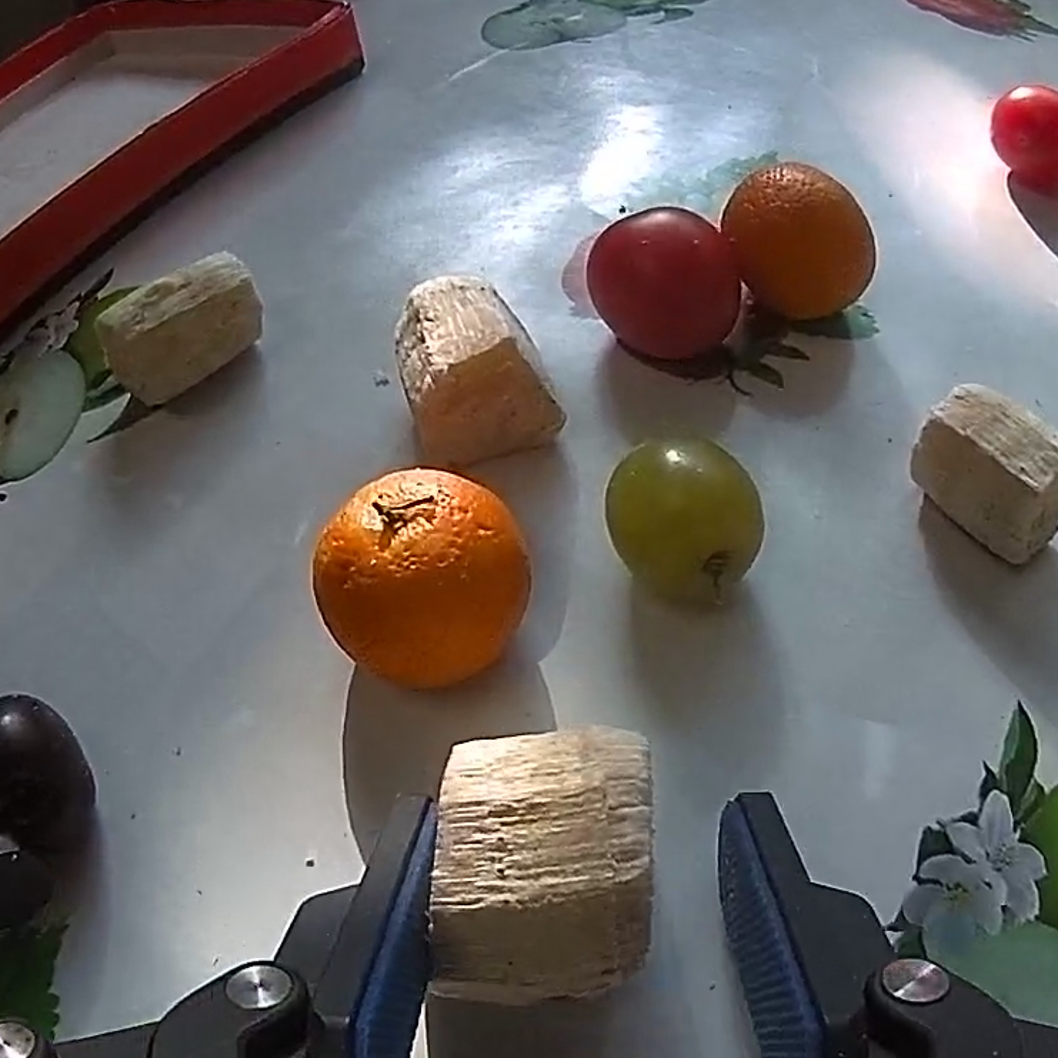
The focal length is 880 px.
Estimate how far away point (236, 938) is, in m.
0.13
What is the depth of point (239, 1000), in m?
0.07
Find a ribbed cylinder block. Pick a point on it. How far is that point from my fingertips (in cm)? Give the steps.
Where the fingertips would meet: pixel (585, 835), depth ≈ 12.9 cm
Ribbed cylinder block: pixel (543, 864), depth ≈ 10.0 cm
Ahead = object depth − fingertip depth = 10.0 − 12.9 = -2.9 cm
Right of the fingertips ≈ -0.5 cm
Down from the fingertips ≈ -0.5 cm
Total distance = √(ahead² + right² + down²) = √((-2.9)² + (-0.5)² + (-0.5)²) = 3.0 cm
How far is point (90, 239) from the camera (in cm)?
23.1
